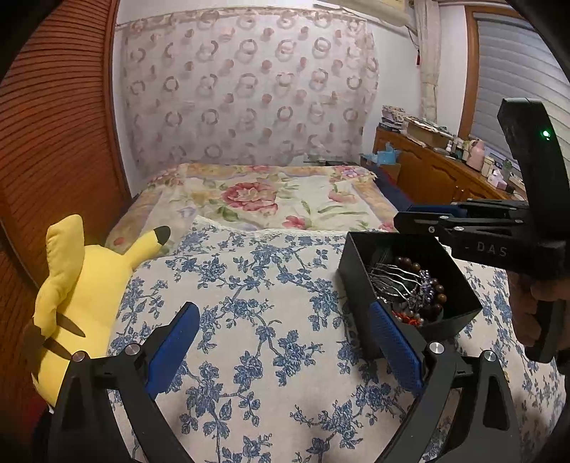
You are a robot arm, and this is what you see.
The surface at column 276, row 73 is how far from the camera? -> 1.45m
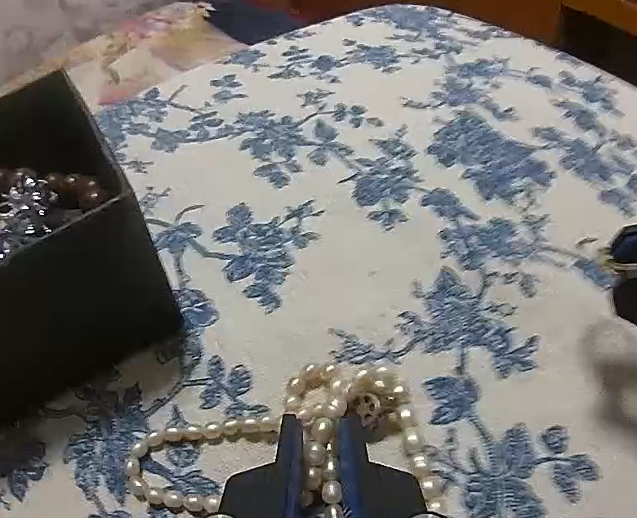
The surface at column 11, row 324 is how far from the camera? -> 0.12m
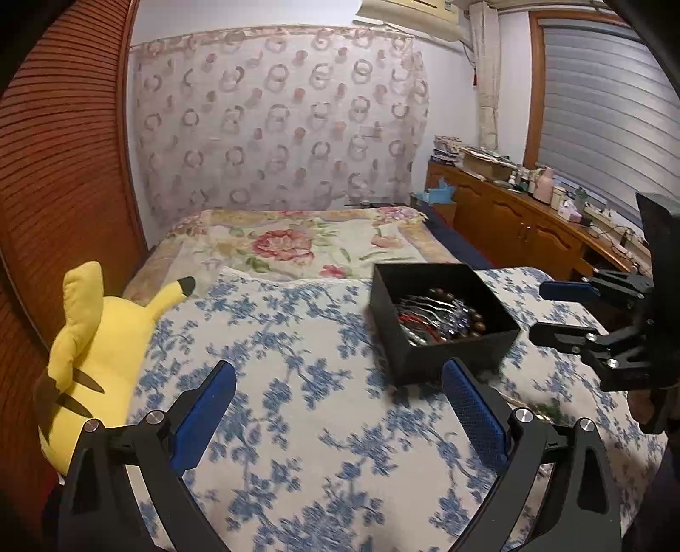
The surface at column 429, row 252 is how far from the camera? -> 1.07m
